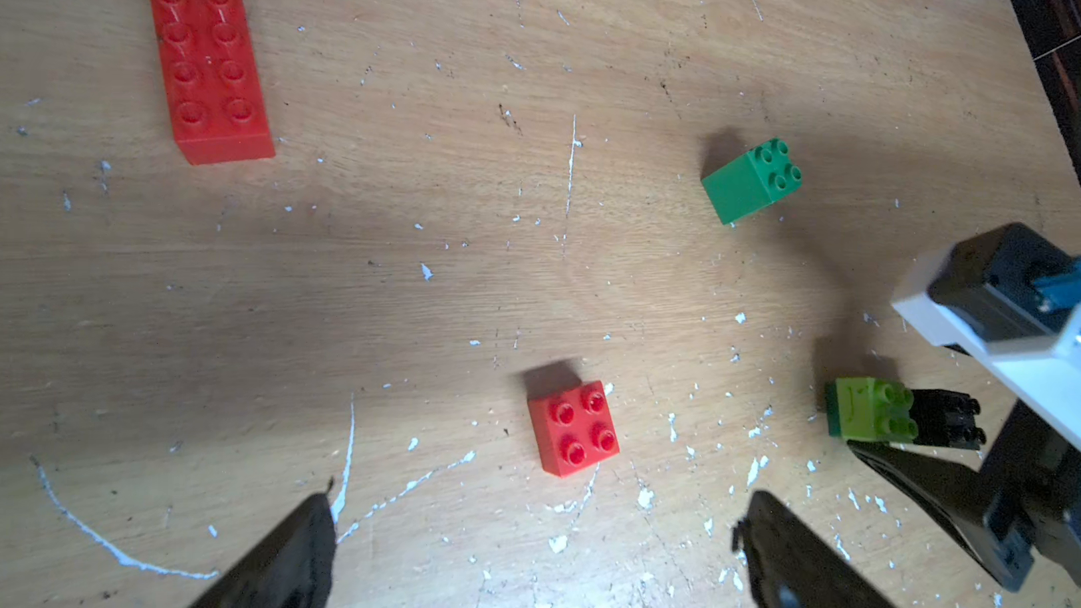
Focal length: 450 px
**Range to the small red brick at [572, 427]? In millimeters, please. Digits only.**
201

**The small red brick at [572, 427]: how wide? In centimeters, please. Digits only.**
3.6

